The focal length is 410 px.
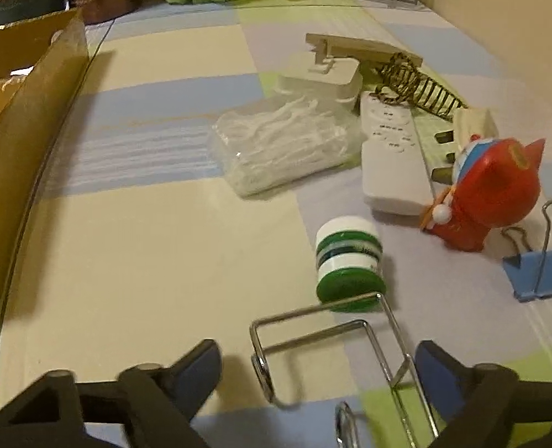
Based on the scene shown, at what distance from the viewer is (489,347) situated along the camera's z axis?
0.166m

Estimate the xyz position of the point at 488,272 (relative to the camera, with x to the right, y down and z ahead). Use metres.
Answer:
(0.111, 0.025, 0.196)

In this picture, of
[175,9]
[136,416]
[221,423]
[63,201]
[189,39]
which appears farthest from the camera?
[175,9]

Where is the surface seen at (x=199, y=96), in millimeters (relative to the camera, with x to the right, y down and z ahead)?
(-64, -104, 323)

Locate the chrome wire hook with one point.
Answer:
(320, 307)

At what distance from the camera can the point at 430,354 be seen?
0.390ft

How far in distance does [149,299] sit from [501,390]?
15.8cm

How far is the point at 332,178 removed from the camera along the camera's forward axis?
0.249 meters

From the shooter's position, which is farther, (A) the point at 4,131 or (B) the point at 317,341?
(A) the point at 4,131

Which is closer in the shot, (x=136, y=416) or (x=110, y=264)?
(x=136, y=416)

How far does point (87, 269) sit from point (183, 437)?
157 millimetres

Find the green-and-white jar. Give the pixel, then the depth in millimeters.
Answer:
[350,260], 168 millimeters

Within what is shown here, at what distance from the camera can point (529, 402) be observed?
0.075 metres

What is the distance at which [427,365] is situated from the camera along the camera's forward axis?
12.0 cm

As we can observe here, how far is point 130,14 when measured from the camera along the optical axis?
1.666 ft

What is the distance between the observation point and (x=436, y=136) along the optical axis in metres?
0.245

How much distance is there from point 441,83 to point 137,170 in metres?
0.280

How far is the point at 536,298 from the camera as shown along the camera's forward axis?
0.183 m

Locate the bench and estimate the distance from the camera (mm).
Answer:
[137, 254], 208 mm

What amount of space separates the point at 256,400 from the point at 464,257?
132 millimetres
